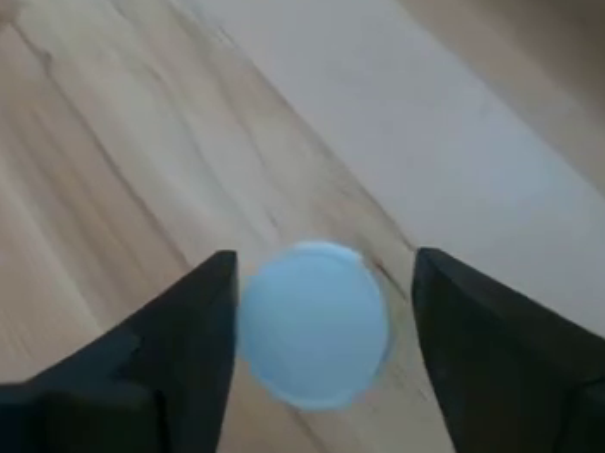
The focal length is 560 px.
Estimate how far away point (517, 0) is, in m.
0.155
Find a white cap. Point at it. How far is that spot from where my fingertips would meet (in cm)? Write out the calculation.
Where the fingertips would meet: pixel (330, 273), depth ≈ 10.9 cm
White cap: pixel (312, 312), depth ≈ 9.1 cm
Ahead = object depth − fingertip depth = 9.1 − 10.9 = -1.8 cm
Right of the fingertips ≈ -0.5 cm
Down from the fingertips ≈ 0.3 cm
Distance = √(ahead² + right² + down²) = √((-1.8)² + (-0.5)² + 0.3²) = 1.9 cm
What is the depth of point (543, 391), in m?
0.063
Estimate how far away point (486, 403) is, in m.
0.076
